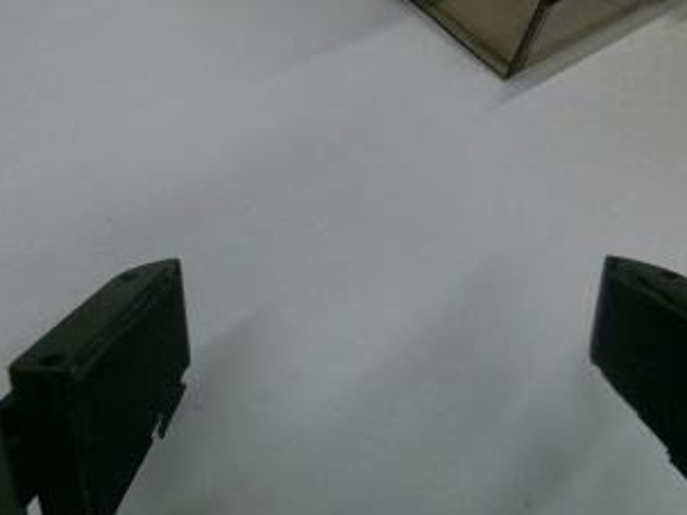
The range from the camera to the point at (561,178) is 15.2 cm.
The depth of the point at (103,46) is 17.0 cm.
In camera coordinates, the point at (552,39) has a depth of 17.2 cm.
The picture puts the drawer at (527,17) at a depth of 15.8 cm.
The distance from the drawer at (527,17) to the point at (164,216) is 12.9 cm.
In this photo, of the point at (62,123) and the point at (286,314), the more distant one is the point at (62,123).
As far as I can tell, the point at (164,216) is 13.3 cm from the camera.
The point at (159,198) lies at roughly 13.6 cm from the camera.
